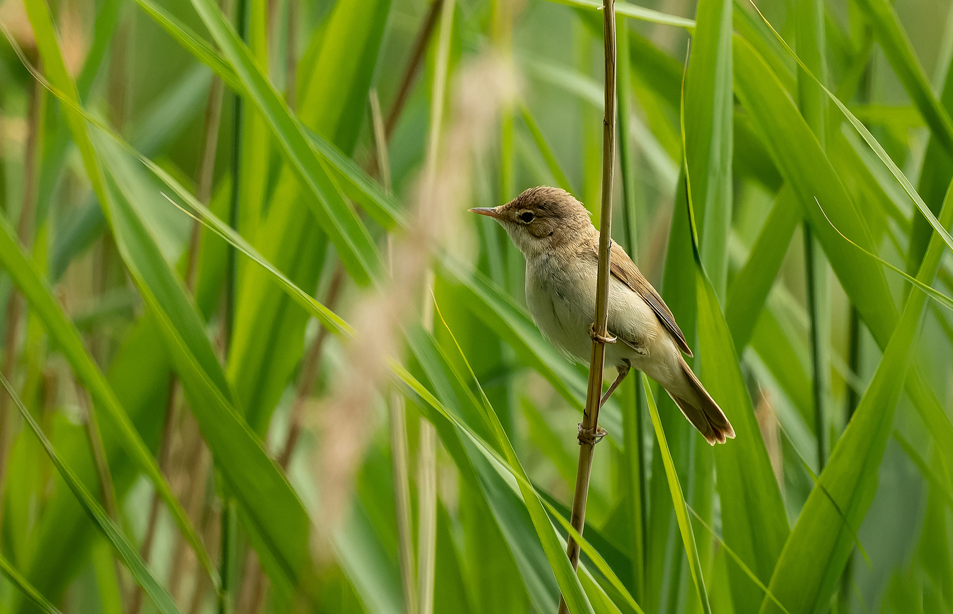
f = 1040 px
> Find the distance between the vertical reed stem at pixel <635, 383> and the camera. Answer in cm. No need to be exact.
36
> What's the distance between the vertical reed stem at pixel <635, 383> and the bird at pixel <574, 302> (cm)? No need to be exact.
6
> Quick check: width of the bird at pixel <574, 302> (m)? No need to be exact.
0.05
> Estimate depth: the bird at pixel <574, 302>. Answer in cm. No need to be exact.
41
